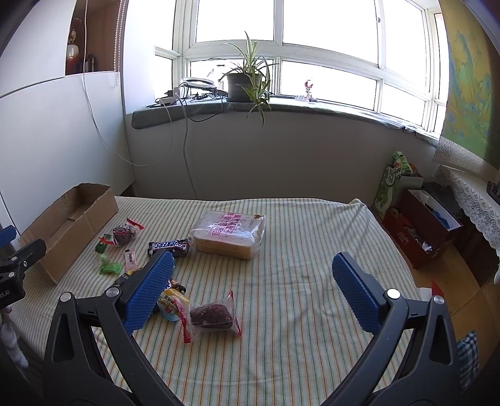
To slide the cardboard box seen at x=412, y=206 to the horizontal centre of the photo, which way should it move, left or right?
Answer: Left
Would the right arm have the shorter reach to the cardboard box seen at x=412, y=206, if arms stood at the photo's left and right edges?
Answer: Yes
